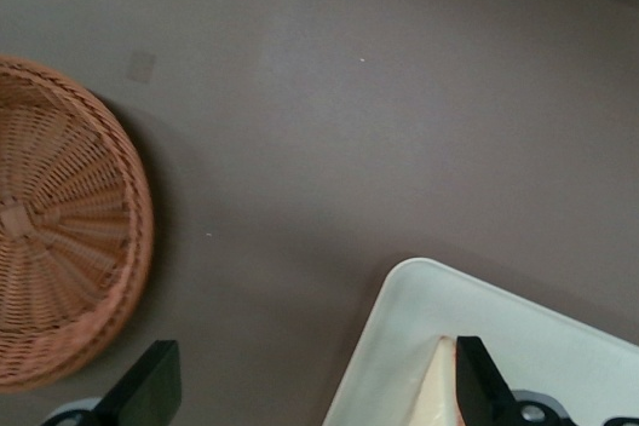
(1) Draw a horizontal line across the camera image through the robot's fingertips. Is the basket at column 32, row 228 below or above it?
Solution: The basket at column 32, row 228 appears above the robot's fingertips in the camera image.
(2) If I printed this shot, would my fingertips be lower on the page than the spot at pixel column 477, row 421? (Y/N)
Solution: N.
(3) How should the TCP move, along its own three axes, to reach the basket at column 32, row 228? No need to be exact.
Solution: Shift 12 inches to the left, 2 inches down and 11 inches forward.
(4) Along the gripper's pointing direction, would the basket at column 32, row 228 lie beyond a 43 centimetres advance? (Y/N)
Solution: N.
